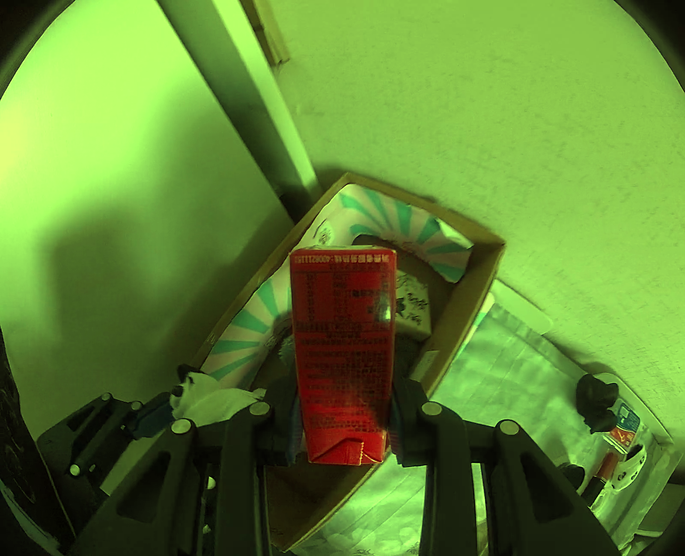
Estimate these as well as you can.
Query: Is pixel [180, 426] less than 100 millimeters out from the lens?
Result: yes
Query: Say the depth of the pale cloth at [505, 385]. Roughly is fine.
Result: approximately 231 millimeters
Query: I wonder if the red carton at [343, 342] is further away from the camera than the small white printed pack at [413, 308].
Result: no
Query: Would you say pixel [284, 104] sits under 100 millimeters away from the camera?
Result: no
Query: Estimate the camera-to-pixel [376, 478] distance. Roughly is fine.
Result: approximately 223 millimeters
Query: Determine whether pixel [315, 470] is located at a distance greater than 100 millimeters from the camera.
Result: yes
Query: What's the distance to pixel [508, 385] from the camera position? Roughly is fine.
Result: approximately 229 millimeters
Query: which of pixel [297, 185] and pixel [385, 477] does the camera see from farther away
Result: pixel [297, 185]
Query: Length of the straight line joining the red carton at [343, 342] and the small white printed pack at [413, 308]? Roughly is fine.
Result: approximately 180 millimeters
